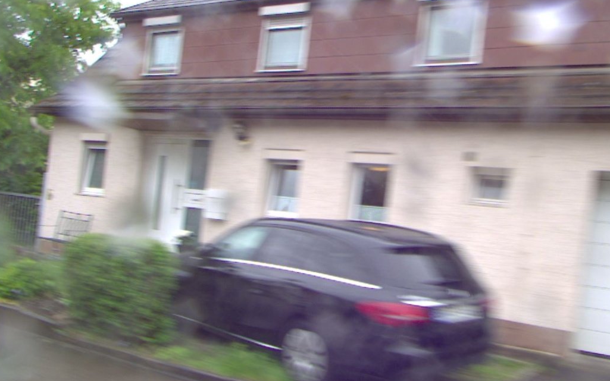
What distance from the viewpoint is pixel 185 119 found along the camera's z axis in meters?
9.55

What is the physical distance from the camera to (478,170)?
25.2ft

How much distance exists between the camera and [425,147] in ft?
26.5

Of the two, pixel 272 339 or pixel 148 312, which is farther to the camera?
pixel 148 312

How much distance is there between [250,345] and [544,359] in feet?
11.5

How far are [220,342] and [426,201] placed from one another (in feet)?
10.8

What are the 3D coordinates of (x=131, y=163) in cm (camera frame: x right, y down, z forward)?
(-320, -45, 1140)

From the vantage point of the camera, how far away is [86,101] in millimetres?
12144

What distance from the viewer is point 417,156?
26.6 feet

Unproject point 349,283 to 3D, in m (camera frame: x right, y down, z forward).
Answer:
(0.37, 0.75, 4.85)

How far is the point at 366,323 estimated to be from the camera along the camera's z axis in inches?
176

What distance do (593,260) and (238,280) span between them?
4.47 meters

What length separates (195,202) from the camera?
1069 centimetres

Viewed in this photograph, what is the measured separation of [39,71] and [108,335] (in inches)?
464

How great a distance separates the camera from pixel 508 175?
7504 mm

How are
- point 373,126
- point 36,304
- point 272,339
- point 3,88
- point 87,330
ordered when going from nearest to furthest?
point 272,339, point 87,330, point 36,304, point 373,126, point 3,88

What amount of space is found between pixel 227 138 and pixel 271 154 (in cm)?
98

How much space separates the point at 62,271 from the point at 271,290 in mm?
2632

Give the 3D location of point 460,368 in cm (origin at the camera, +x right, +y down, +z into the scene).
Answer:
(132, 145, 476)

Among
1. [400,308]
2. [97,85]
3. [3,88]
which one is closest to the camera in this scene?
[400,308]

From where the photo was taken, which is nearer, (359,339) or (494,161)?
(359,339)

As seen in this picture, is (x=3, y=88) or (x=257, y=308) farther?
(x=3, y=88)

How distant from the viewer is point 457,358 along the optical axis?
476cm
